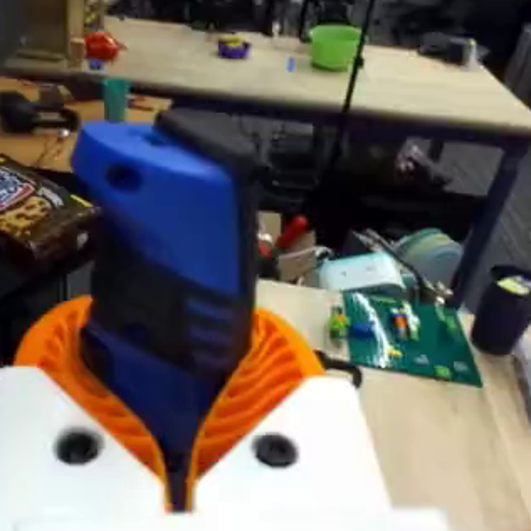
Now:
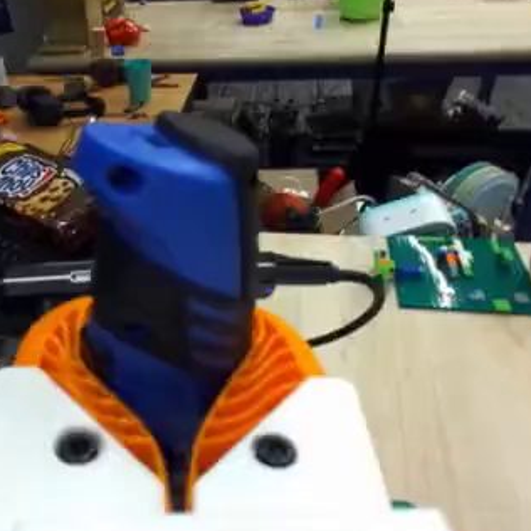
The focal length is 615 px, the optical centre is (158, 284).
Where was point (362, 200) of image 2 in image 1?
[320, 251]
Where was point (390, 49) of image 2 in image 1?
[355, 102]
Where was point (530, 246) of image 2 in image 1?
[471, 317]
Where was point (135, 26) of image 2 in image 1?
[114, 42]
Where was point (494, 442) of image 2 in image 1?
[428, 504]
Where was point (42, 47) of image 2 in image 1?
[20, 49]
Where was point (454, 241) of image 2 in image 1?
[404, 304]
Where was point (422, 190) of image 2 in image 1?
[377, 249]
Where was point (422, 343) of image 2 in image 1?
[369, 401]
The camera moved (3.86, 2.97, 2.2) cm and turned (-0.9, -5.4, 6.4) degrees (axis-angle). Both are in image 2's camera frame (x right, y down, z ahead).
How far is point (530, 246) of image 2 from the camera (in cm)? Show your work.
Match in image 1: (471, 317)
Lens distortion: small
Without the rotation = (471, 317) rotated by (0.9, 5.4, -6.4) degrees = (549, 269)
Shift in y = 269 - 246 = 23 px
Pixels from centre = 269 - 284 = -15 px
Depth = (focal length * move down - pixels from centre * move ahead) / shift = (615 * 2.97 - (-15) * 2.2) / 23 = (1826.55 - (-33)) / 23 = 1859.55 / 23 = 80.8 cm
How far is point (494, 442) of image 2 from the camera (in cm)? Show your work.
Match in image 1: (428, 504)
Lens distortion: small
Without the rotation = (428, 504) rotated by (0.9, 5.4, -6.4) degrees = (522, 468)
Shift in x = 522 - 494 = 28 px
Pixels from centre = 522 - 158 = 364 px
Depth = (focal length * move right - pixels from centre * move ahead) / shift = (615 * 3.86 - 364 * 2.2) / 28 = (2373.9 - 800.8) / 28 = 1573.1 / 28 = 56.2 cm
